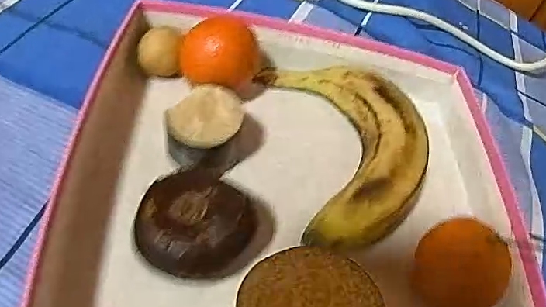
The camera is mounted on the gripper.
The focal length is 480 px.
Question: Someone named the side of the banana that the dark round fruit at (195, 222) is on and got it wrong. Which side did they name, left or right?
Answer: right

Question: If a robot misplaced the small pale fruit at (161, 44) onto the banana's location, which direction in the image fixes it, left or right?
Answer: left

